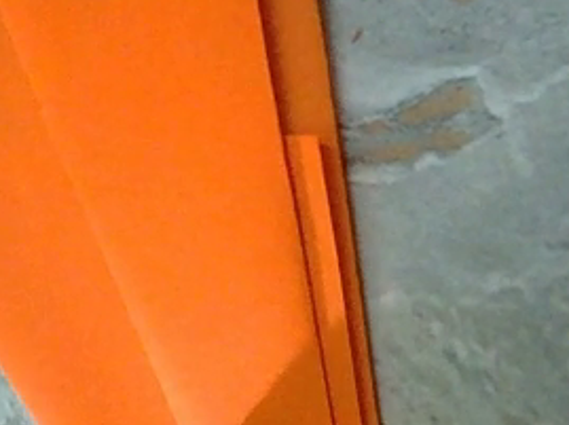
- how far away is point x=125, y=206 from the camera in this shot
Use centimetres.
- 9.7 cm
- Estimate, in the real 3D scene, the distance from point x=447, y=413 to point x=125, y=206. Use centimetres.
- 4.3 cm
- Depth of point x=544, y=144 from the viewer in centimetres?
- 6.6 cm
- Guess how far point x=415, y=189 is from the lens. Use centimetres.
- 7.4 cm
